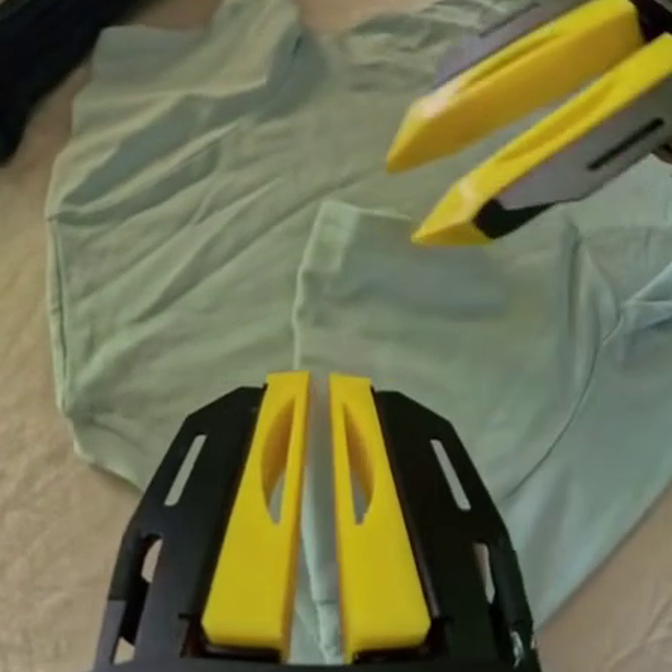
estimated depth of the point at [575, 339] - 210 mm
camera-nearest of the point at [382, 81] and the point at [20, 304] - the point at [20, 304]
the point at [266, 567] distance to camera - 65 mm
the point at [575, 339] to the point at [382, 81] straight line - 207 mm
